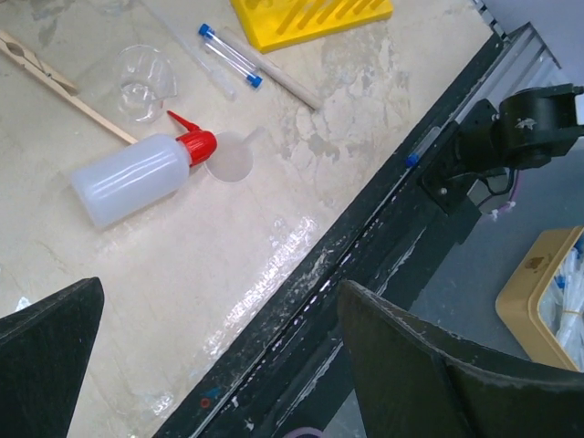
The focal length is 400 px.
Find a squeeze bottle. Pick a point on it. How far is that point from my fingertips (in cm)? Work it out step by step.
Where the fingertips would meet: pixel (218, 286), depth ≈ 14.8 cm
Squeeze bottle: pixel (140, 173), depth ≈ 36.9 cm
Ahead = object depth − fingertip depth = 36.9 − 14.8 = 22.1 cm
Right of the fingertips ≈ -8.4 cm
Down from the fingertips ≈ -6.8 cm
Total distance = √(ahead² + right² + down²) = √(22.1² + (-8.4)² + (-6.8)²) = 24.6 cm
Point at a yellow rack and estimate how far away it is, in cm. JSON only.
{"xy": [282, 23], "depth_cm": 47.6}
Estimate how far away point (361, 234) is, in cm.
50.6
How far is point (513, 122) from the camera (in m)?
0.461
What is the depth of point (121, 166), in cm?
36.5
